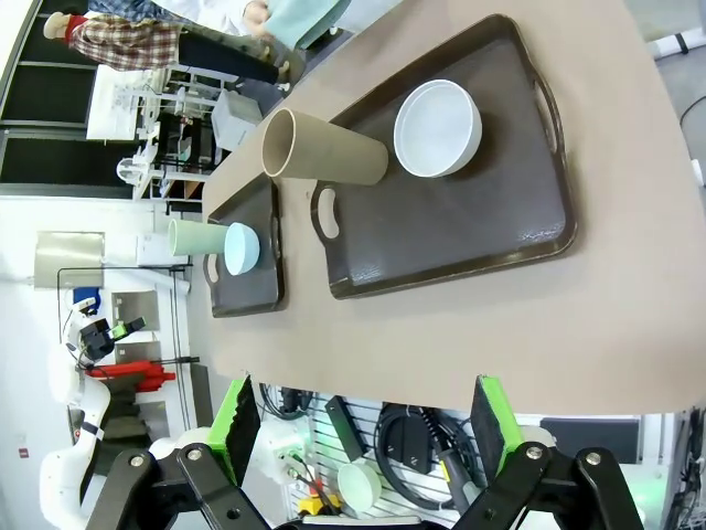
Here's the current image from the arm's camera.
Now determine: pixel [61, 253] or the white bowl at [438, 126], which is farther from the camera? pixel [61, 253]
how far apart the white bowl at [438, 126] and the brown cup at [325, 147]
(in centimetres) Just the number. 14.3
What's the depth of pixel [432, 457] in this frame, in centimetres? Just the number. 67.8
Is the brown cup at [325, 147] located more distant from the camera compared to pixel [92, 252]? No
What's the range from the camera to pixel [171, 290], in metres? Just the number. 3.983
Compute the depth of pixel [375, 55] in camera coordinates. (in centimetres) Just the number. 57.2
